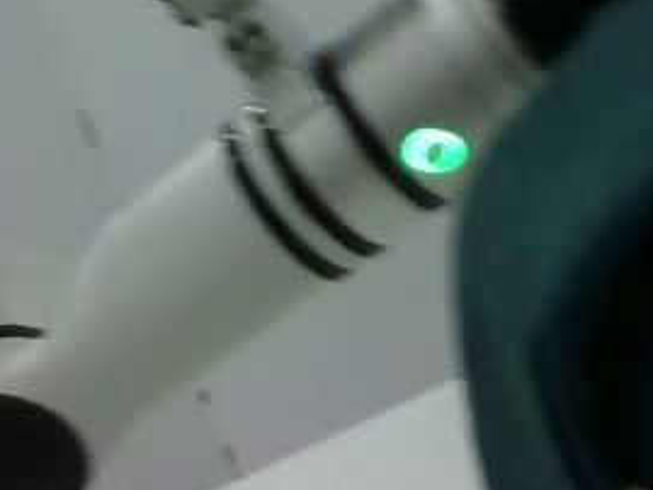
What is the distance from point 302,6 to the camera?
115.6 centimetres

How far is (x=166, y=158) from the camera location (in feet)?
3.883

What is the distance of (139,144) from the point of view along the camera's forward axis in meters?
1.182

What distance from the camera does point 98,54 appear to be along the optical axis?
1170 mm

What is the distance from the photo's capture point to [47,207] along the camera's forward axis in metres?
1.212

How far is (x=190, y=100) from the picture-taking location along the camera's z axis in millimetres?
1165

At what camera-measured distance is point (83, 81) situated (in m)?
1.184
